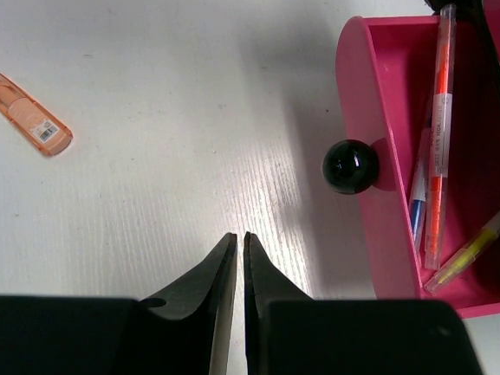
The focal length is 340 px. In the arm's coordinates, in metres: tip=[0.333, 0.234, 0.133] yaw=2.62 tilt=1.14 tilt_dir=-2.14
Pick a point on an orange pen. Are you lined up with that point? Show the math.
Orange pen: pixel (440, 133)
Where the gripper would land if lowered vertically: (230, 262)
Gap right in the image ≈ 0.113 m
Gap up in the image ≈ 0.068 m
Image right, in the arm's axes = (cos(yaw), sin(yaw)) = (cos(2.62), sin(2.62)) = (-0.867, 0.498)
Image up, in the arm's axes = (-sin(yaw), cos(yaw)) = (-0.498, -0.867)
Move = gap right × image right + gap up × image up = 0.113 × (-0.867, 0.498) + 0.068 × (-0.498, -0.867) = (-0.132, -0.003) m
Target = tip + move = (0.333, 0.234) + (-0.132, -0.003) = (0.201, 0.231) m
Distance to move = √((-0.132)² + (-0.003)²) = 0.132 m
Lined up (within 0.02 m)? 0.132 ≥ 0.02, so no
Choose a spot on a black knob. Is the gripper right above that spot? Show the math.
Black knob: pixel (350, 164)
Where the gripper would land if lowered vertically: (230, 262)
Gap right in the image ≈ 0.056 m
Gap up in the image ≈ 0.044 m
Image right, in the arm's axes = (cos(yaw), sin(yaw)) = (cos(2.62), sin(2.62)) = (-0.867, 0.498)
Image up, in the arm's axes = (-sin(yaw), cos(yaw)) = (-0.498, -0.867)
Move = gap right × image right + gap up × image up = 0.056 × (-0.867, 0.498) + 0.044 × (-0.498, -0.867) = (-0.070, -0.010) m
Target = tip + move = (0.333, 0.234) + (-0.070, -0.010) = (0.263, 0.224) m
Distance to move = √((-0.070)² + (-0.010)²) = 0.071 m
Lined up (within 0.02 m)? 0.071 ≥ 0.02, so no
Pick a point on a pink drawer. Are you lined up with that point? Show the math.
Pink drawer: pixel (386, 55)
Where the gripper would land if lowered vertically: (230, 262)
Gap right in the image ≈ 0.093 m
Gap up in the image ≈ 0.126 m
Image right, in the arm's axes = (cos(yaw), sin(yaw)) = (cos(2.62), sin(2.62)) = (-0.867, 0.498)
Image up, in the arm's axes = (-sin(yaw), cos(yaw)) = (-0.498, -0.867)
Move = gap right × image right + gap up × image up = 0.093 × (-0.867, 0.498) + 0.126 × (-0.498, -0.867) = (-0.143, -0.063) m
Target = tip + move = (0.333, 0.234) + (-0.143, -0.063) = (0.190, 0.171) m
Distance to move = √((-0.143)² + (-0.063)²) = 0.156 m
Lined up (within 0.02 m)? 0.156 ≥ 0.02, so no
